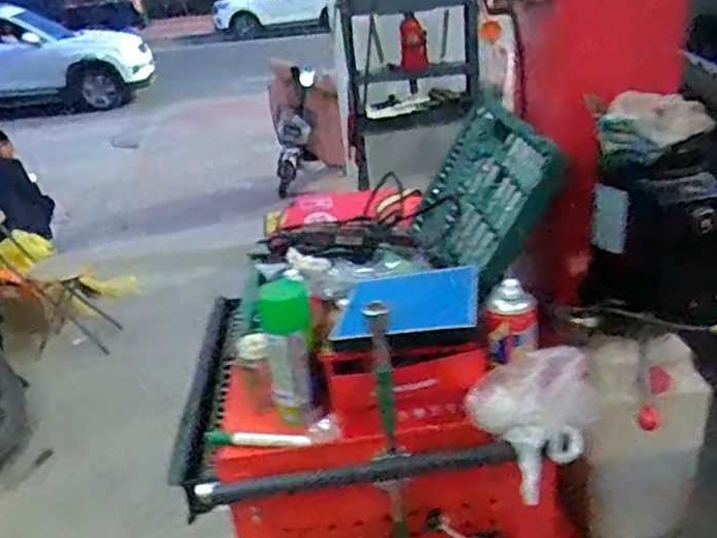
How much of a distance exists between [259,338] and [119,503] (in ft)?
4.808

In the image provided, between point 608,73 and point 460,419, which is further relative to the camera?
point 608,73

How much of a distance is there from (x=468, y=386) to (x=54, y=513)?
1.672m

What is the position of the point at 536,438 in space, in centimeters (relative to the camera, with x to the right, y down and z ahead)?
(21.2, 20.1, 75.9)

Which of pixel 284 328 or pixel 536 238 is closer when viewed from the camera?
pixel 284 328

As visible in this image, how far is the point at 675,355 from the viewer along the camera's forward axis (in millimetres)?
992

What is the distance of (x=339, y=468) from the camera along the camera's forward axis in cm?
82.8

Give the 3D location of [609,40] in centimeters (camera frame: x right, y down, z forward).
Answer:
(35.1, -31.6, 92.0)

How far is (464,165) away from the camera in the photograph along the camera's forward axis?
127.1 centimetres

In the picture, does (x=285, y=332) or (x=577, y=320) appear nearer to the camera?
(x=285, y=332)

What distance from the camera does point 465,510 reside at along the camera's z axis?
0.889 m

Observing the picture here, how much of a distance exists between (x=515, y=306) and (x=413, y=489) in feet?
0.928

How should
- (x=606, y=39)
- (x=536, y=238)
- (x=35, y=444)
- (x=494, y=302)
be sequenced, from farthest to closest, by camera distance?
(x=35, y=444), (x=536, y=238), (x=606, y=39), (x=494, y=302)

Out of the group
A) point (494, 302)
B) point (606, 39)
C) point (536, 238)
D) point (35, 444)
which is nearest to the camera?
point (494, 302)

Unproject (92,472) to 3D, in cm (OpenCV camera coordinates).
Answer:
(-82.8, 64.0, 209.7)

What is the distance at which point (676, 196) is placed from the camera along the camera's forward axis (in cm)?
80.2

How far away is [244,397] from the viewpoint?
1038 mm

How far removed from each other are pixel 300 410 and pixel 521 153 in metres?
0.523

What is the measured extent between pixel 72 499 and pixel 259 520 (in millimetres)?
1414

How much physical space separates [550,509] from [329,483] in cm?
37.6

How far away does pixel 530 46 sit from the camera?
1.064 m

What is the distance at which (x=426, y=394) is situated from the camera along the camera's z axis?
2.820ft

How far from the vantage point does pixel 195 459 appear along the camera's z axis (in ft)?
3.152
